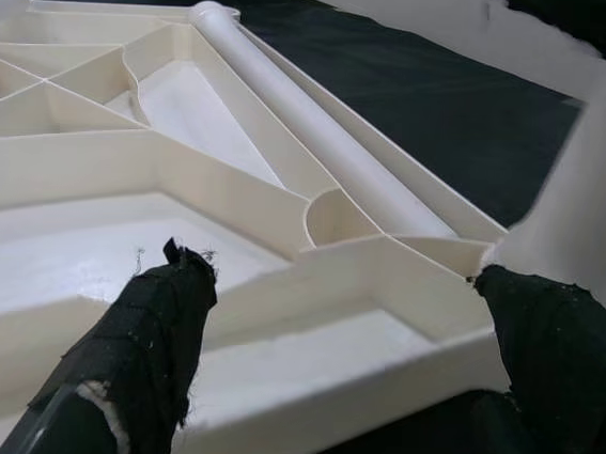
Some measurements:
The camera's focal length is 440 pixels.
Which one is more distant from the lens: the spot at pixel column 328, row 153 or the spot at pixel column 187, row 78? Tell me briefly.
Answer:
I think the spot at pixel column 187, row 78.
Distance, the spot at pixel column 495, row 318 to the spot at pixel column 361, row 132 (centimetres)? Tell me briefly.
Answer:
Somewhere around 19.8 cm.
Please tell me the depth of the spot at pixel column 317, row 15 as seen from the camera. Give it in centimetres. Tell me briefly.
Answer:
74.8 cm from the camera.
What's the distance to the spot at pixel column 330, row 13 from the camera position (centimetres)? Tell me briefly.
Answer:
It's roughly 77.0 cm from the lens.
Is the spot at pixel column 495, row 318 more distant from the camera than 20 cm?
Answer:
no
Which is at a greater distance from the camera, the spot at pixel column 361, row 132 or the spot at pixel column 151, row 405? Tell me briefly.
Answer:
The spot at pixel column 361, row 132 is further.
